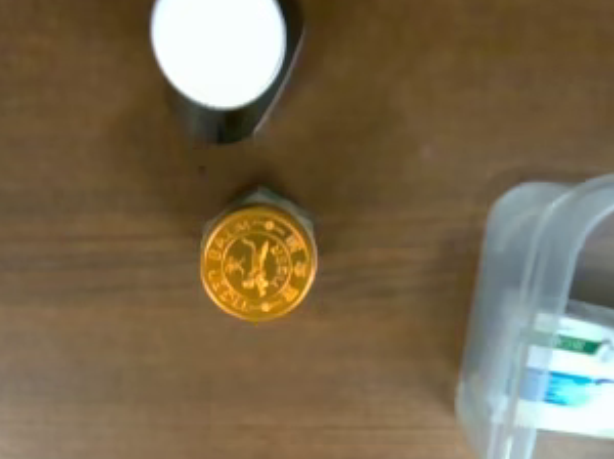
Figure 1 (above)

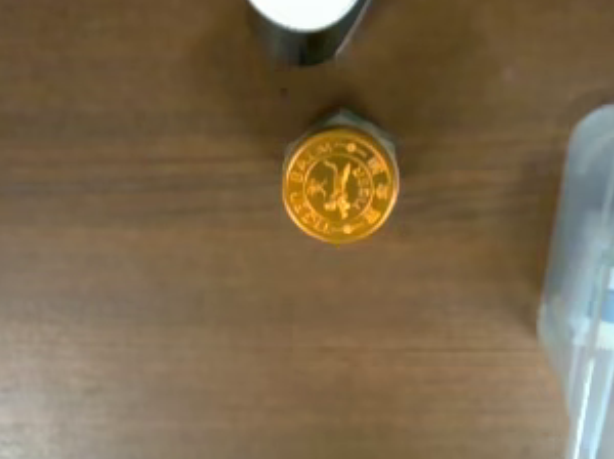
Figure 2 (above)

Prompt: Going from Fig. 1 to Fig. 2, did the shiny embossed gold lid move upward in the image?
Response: Yes.

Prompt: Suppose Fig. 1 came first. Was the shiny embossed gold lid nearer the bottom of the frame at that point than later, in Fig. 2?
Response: Yes.

